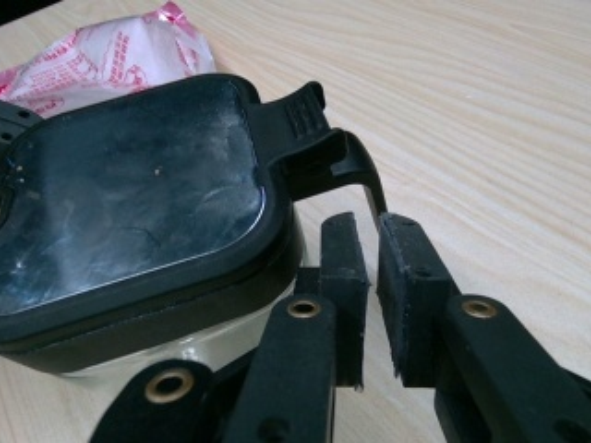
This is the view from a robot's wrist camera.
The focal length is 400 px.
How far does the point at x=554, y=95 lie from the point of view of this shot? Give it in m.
0.215 m.

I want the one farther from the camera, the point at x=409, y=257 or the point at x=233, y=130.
The point at x=233, y=130.

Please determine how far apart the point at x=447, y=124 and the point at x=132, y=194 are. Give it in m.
0.174 m.

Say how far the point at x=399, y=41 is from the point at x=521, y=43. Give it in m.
0.080 m.

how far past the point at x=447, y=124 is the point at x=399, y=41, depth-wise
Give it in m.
0.059 m.

